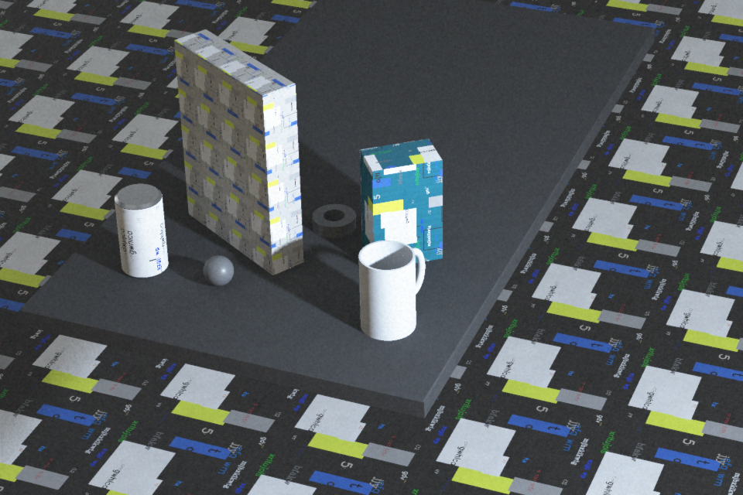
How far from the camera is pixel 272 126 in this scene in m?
2.584

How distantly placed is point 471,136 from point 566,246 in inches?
45.25

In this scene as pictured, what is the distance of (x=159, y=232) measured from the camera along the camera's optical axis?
2677 mm

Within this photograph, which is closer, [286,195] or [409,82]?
[286,195]

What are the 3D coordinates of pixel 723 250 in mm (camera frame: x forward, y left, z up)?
(4111, -755, -6)

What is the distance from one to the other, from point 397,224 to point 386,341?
19.6cm

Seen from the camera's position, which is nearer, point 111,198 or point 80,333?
point 80,333

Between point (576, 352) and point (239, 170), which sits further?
point (576, 352)

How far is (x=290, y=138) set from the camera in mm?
2615

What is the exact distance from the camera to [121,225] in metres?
2.665

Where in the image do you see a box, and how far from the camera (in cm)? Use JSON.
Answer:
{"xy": [241, 150], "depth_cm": 265.2}

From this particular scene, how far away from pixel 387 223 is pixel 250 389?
1126mm

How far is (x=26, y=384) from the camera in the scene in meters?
3.755

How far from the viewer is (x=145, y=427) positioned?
11.925ft

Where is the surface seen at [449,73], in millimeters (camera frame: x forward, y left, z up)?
(3213, -131, 293)

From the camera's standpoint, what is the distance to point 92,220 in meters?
4.262

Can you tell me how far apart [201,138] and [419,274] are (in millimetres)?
382

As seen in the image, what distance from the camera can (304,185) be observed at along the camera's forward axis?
291.5cm
